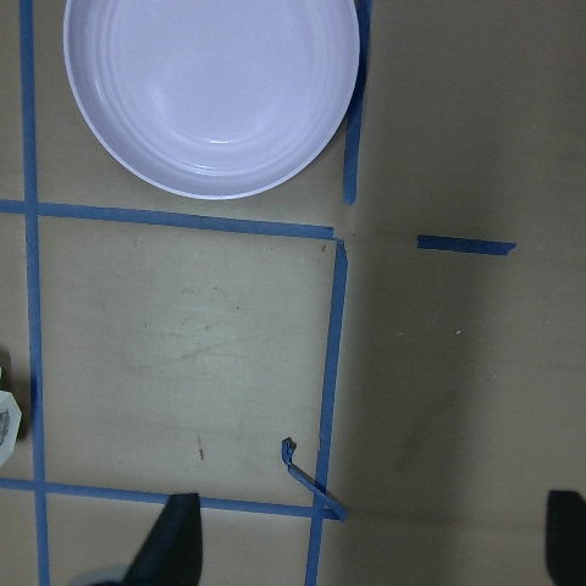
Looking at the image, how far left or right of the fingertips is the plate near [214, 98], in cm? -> About 9.8 cm to the left.
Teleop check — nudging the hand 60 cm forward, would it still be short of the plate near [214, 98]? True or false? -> false
